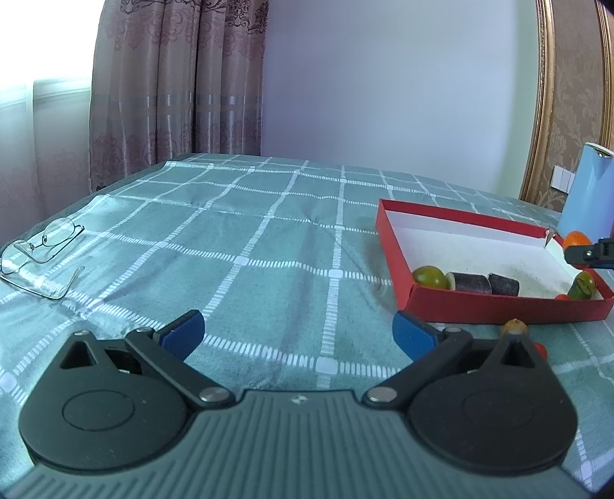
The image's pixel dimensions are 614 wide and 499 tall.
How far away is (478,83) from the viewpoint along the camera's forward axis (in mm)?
835

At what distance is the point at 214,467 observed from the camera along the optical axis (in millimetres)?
38

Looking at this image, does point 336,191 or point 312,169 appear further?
point 312,169

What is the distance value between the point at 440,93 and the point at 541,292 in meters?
0.987

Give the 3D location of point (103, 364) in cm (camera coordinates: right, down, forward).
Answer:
(-5.7, 3.5, 6.3)

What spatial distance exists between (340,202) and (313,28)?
1.050 metres

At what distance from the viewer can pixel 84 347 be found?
0.240ft

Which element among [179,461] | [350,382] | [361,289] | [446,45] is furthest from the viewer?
[446,45]

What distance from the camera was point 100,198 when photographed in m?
0.367

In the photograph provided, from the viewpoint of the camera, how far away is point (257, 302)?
0.208m

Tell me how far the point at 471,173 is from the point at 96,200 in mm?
1220

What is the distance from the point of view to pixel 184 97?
79.1 centimetres

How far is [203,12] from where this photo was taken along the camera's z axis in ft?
2.387

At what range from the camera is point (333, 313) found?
0.204 m

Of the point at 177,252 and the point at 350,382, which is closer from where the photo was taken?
the point at 350,382

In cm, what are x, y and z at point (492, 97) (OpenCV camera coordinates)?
(76.2, -57.6, 83.1)

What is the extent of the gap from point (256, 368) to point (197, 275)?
11.0 centimetres

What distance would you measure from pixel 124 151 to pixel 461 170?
4.051 ft

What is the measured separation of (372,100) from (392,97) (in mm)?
85

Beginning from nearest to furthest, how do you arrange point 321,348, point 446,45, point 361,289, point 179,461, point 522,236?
point 179,461
point 321,348
point 361,289
point 522,236
point 446,45

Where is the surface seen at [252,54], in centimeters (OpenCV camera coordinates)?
(-21.6, -87.0, 110.1)

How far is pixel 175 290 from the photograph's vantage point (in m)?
0.209

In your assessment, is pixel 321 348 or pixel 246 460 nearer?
pixel 246 460
